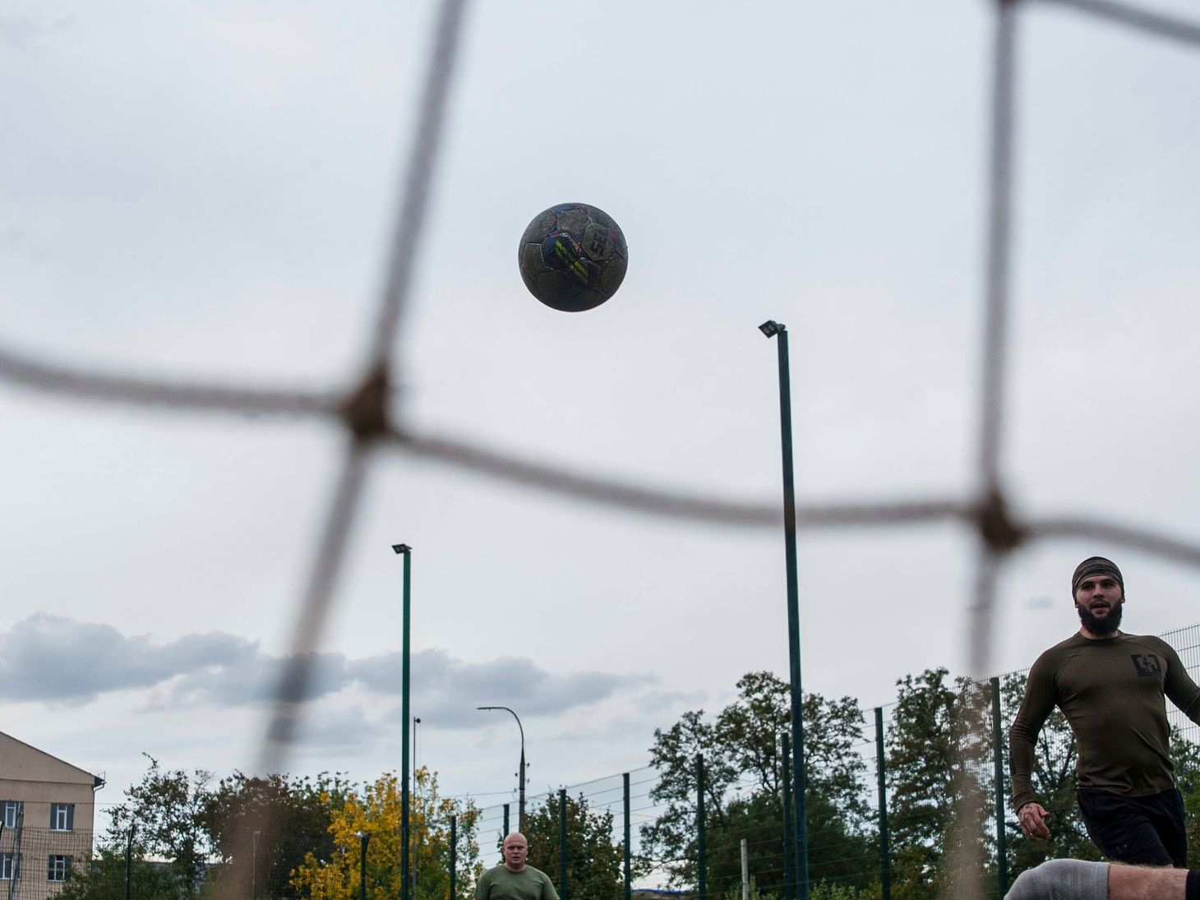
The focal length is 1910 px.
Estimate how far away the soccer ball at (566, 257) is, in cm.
502.0
